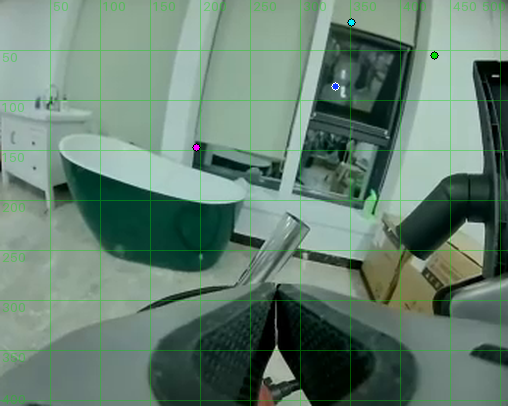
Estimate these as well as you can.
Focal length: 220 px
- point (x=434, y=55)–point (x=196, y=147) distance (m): 2.067
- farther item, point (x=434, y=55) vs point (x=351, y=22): point (x=351, y=22)
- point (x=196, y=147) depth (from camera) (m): 1.881
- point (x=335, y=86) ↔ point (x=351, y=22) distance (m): 0.544
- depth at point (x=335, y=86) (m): 1.522
